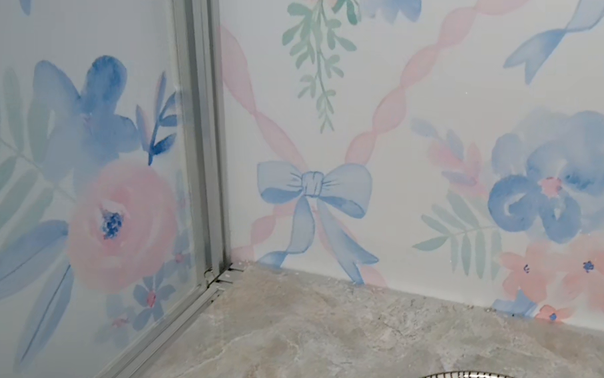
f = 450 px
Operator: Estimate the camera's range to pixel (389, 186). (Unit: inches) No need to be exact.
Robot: Roughly 20 inches.
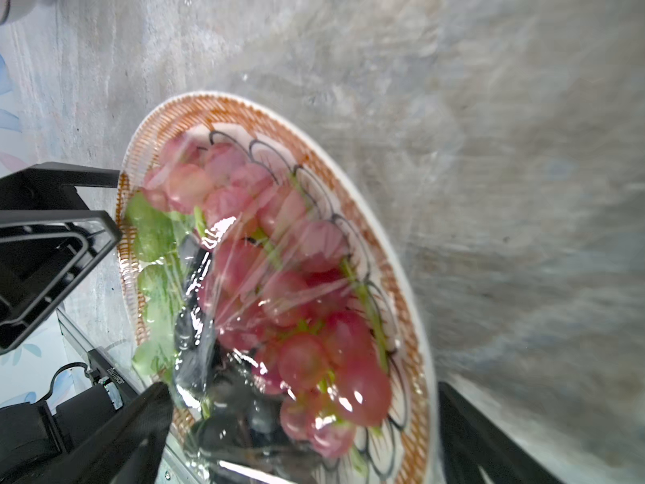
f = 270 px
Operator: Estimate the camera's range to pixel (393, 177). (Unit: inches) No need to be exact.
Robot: Roughly 4 inches.
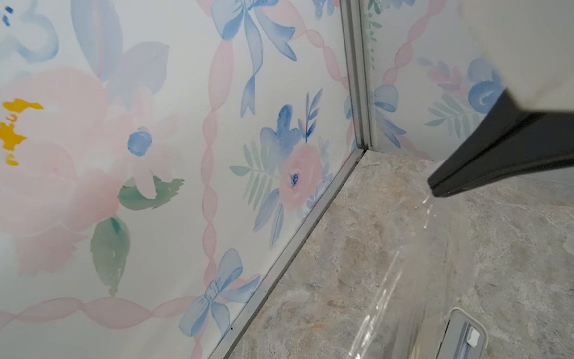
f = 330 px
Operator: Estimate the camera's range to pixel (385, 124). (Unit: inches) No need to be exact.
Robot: Roughly 31 inches.
